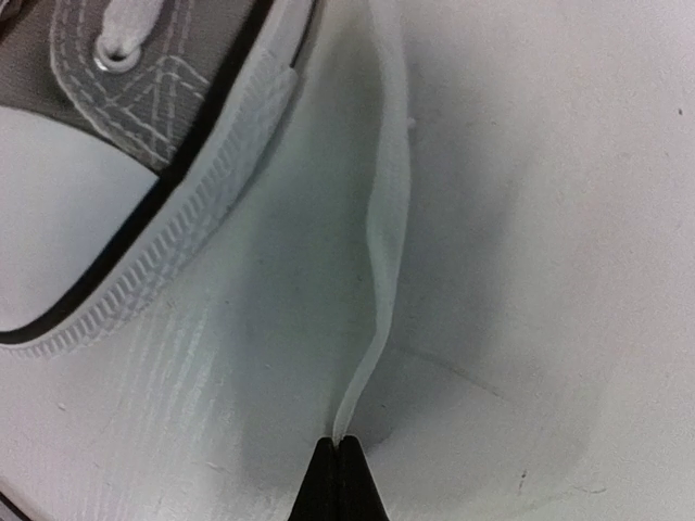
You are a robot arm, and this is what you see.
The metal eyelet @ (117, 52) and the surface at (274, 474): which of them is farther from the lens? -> surface at (274, 474)
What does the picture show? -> Part of a grey canvas sneaker with a white toe sits on a scuffed white surface, while black gripper tips pinch the end of a white lace.
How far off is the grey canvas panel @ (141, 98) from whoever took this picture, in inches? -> 2.2
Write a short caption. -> A black gripper holds a white shoelace next to a grey sneaker.
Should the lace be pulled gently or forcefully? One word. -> Gently
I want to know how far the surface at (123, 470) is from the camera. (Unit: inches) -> 4.0
